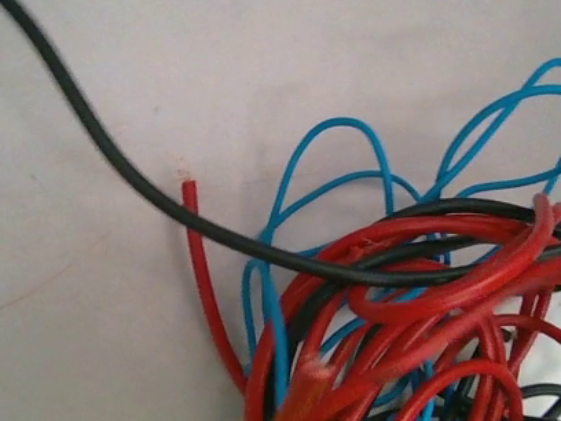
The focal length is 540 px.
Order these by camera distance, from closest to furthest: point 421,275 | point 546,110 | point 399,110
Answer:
1. point 421,275
2. point 399,110
3. point 546,110

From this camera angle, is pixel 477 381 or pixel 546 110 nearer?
pixel 477 381

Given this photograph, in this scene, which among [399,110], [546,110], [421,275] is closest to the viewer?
[421,275]

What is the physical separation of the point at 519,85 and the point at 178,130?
0.121 m

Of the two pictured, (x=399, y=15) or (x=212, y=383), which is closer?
(x=212, y=383)

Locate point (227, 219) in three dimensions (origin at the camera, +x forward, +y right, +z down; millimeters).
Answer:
(129, -13, 2)

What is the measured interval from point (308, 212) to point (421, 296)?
0.053 m

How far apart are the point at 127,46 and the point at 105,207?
0.126ft

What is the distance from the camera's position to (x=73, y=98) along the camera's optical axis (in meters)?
0.118

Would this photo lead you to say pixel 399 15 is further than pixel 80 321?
Yes

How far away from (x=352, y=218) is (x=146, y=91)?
6.1 cm

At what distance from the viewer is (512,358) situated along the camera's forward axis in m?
0.140

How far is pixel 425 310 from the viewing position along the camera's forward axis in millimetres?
88

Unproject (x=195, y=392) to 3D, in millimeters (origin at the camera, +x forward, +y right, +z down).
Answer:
(117, -19, 40)

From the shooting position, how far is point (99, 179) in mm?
118

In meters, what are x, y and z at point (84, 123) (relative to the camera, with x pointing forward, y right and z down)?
(0.118, -0.043, -0.019)

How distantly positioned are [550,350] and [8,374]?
153 millimetres

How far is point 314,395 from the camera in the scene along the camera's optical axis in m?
0.089

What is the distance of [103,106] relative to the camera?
122 millimetres

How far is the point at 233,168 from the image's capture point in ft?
0.435

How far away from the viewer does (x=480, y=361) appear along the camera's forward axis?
11.8 cm

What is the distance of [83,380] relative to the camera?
0.355 feet
